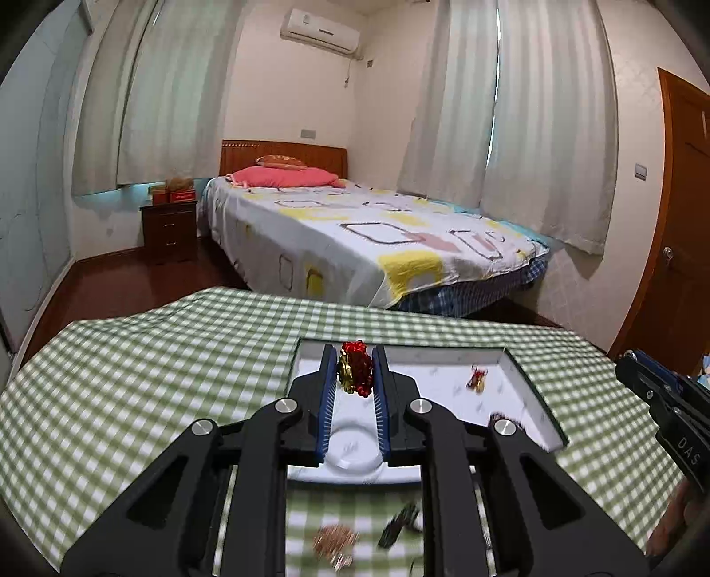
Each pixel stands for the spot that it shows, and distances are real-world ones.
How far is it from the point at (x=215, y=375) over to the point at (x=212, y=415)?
6.9 cm.
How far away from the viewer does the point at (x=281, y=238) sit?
89.2 cm.
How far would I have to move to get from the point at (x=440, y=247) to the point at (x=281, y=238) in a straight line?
51.8 cm.
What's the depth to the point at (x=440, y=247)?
79.6 cm.
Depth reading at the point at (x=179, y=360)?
32.2 cm.
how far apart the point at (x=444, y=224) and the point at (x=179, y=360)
117.0 cm.
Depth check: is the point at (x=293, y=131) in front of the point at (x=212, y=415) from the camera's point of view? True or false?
False.
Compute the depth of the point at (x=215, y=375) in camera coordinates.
31.7 cm.
